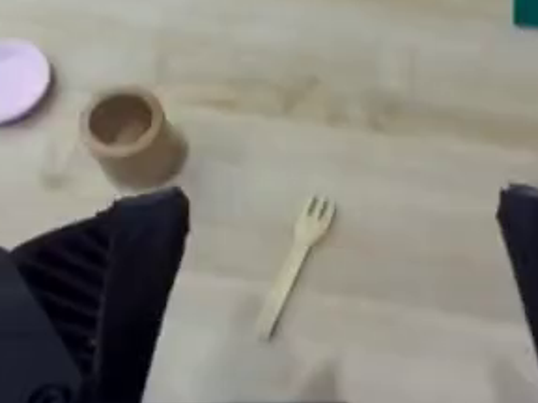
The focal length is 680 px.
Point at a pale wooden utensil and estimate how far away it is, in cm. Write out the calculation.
Position in the image: (312, 226)
Endpoints: (258, 333), (326, 198)
Apparent span = √((326 − 258)² + (333 − 198)²) = 151 px
Actual span ≈ 11.0 cm
Depth = focal length × actual span / apparent span = 680 × 11.0 / 151 = 49.5 cm
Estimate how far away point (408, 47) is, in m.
0.584
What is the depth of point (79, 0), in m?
0.596
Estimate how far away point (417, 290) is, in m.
0.484
